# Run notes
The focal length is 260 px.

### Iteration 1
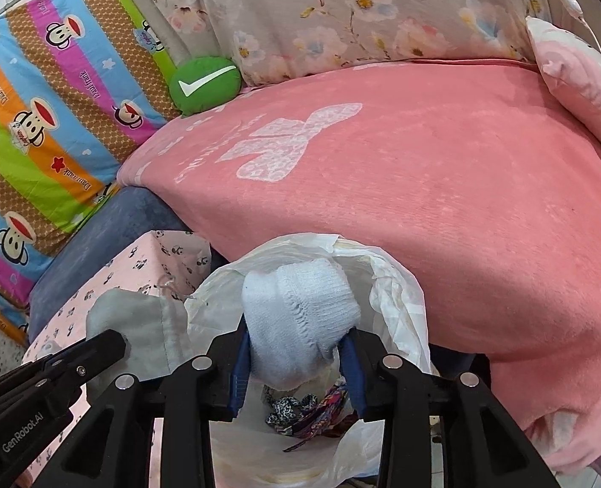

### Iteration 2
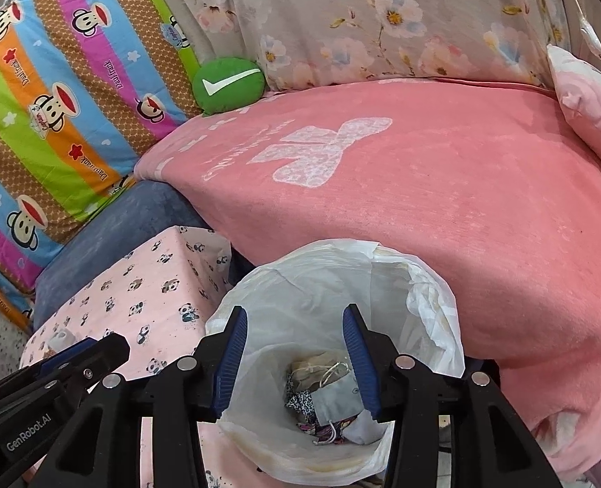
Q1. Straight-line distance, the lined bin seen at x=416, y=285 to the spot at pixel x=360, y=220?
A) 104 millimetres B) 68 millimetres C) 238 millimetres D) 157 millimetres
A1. A

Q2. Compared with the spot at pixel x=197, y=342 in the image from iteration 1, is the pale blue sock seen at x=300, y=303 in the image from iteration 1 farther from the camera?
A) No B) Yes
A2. A

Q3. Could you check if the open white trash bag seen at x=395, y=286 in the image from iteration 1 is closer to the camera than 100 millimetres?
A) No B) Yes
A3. A

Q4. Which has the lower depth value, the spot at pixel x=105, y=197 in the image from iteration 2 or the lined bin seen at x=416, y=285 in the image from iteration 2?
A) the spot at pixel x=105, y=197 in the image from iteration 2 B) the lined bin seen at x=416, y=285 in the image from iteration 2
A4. B

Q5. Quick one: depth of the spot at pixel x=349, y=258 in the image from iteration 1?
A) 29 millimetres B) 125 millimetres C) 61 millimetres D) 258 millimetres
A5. D

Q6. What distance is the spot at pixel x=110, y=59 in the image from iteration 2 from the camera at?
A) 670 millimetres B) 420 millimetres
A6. A

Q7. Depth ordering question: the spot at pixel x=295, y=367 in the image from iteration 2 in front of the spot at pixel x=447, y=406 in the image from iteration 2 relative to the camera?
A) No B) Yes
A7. A

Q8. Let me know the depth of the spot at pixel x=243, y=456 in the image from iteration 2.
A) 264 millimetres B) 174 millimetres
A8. B

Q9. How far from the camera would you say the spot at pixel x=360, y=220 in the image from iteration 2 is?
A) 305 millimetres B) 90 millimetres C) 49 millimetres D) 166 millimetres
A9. A

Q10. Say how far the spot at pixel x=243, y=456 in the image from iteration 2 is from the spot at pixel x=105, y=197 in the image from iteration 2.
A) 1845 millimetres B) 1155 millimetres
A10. B

